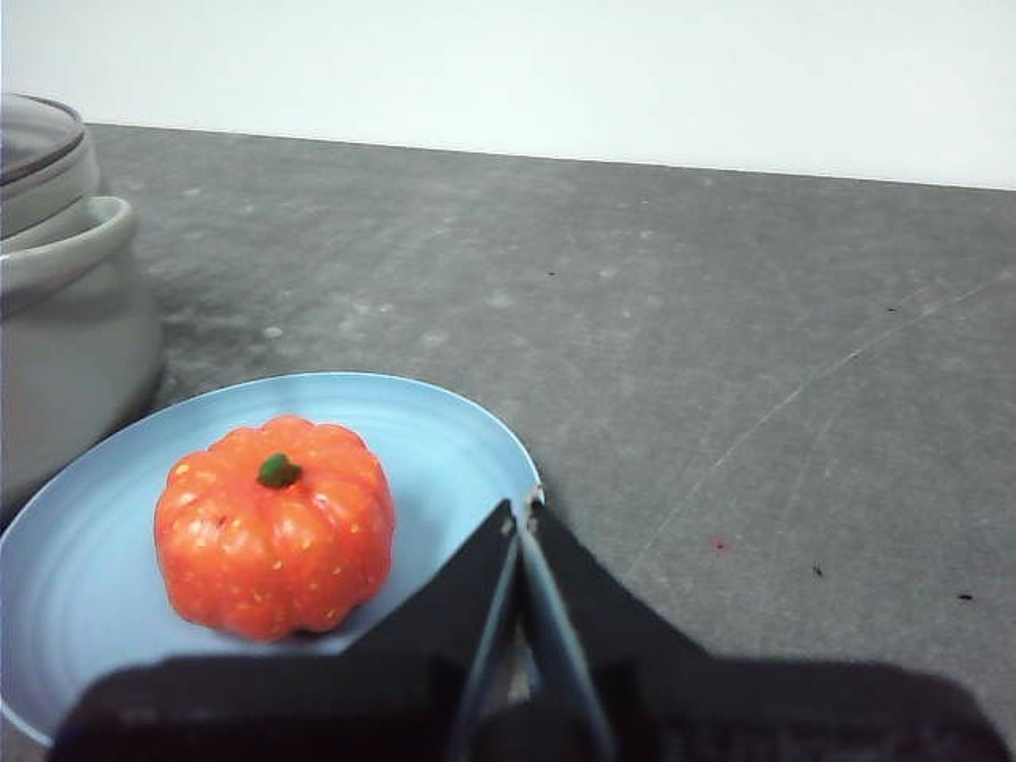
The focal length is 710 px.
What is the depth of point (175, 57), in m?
0.824
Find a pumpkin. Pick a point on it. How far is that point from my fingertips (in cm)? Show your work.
Where the fingertips would meet: at (520, 516), depth ≈ 13.4 cm
Pumpkin: at (272, 524), depth ≈ 22.8 cm
Forward = object depth - fingertip depth = 22.8 - 13.4 = 9.4 cm
Right of the fingertips ≈ -7.9 cm
Down from the fingertips ≈ 2.0 cm
Distance = √(forward² + right² + down²) = √(9.4² + (-7.9)² + 2.0²) = 12.4 cm
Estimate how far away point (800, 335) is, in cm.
43.8
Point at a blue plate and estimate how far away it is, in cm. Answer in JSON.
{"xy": [431, 421], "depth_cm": 34.4}
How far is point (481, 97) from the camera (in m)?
0.757
